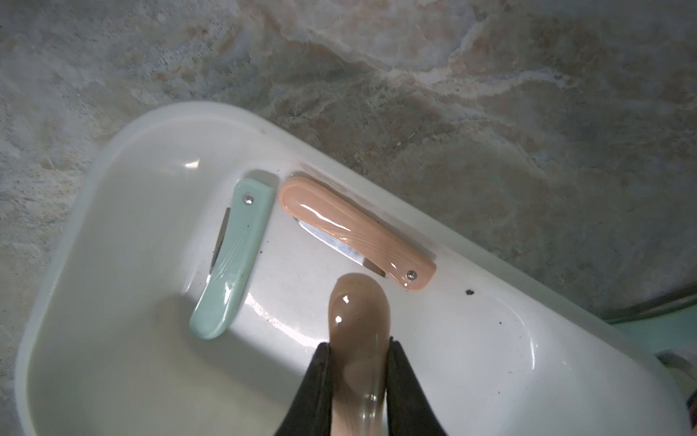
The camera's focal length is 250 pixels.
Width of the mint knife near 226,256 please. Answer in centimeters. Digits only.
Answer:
2.2
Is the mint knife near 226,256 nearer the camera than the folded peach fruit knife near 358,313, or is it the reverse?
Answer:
folded peach fruit knife
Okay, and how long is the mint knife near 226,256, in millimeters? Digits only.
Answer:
95
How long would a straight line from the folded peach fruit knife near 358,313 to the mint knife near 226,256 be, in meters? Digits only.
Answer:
0.095
